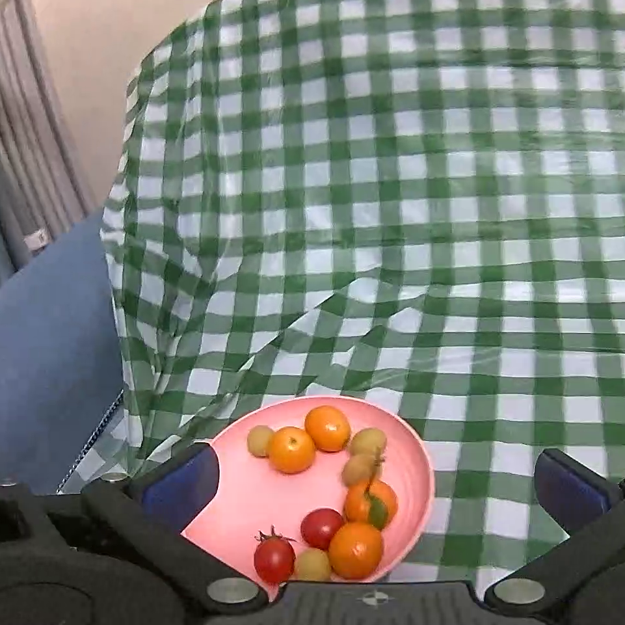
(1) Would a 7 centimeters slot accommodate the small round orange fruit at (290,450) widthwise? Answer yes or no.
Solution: yes
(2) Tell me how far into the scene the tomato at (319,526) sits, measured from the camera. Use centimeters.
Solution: 31.7 centimeters
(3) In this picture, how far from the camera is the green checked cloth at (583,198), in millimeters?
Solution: 543 millimeters
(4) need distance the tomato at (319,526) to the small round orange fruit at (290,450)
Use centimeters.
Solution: 7.7 centimeters
